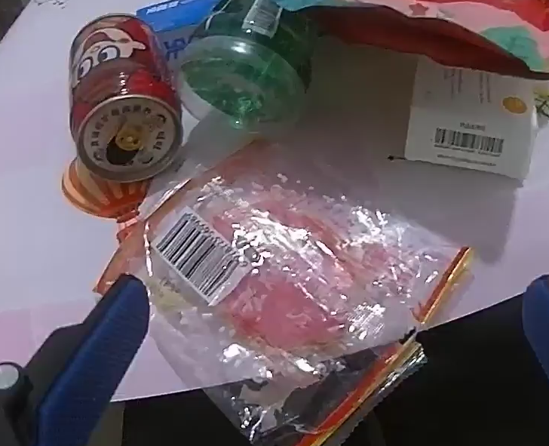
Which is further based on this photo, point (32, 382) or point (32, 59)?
point (32, 59)

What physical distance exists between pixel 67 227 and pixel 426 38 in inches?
8.33

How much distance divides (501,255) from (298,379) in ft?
0.362

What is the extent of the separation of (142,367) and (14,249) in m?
0.105

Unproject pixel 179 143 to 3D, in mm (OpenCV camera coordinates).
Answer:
(-52, -42, 246)

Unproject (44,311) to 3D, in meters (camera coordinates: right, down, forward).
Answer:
(-0.118, 0.048, 0.215)

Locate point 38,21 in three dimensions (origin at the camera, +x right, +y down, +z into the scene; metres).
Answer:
(-0.229, -0.177, 0.366)

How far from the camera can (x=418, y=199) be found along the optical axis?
0.735ft

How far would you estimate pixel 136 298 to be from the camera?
0.360 ft

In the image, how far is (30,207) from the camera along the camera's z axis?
0.826 feet

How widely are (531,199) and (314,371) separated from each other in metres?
0.137

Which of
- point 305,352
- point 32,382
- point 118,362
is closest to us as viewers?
point 32,382

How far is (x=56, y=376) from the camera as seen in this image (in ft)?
0.253

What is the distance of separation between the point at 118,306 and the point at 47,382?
29mm

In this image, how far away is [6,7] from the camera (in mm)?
1463

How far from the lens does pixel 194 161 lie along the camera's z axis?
25.6 cm

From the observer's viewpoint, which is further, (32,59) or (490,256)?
(32,59)

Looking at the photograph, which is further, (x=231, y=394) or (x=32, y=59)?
(x=32, y=59)

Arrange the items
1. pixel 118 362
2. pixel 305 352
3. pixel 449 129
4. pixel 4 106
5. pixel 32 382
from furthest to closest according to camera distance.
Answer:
pixel 4 106 > pixel 449 129 > pixel 305 352 > pixel 118 362 > pixel 32 382

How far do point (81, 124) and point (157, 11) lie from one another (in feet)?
0.456

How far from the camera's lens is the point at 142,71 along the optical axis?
8.88 inches

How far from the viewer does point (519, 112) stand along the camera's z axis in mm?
214

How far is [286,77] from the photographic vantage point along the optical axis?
22.0 centimetres
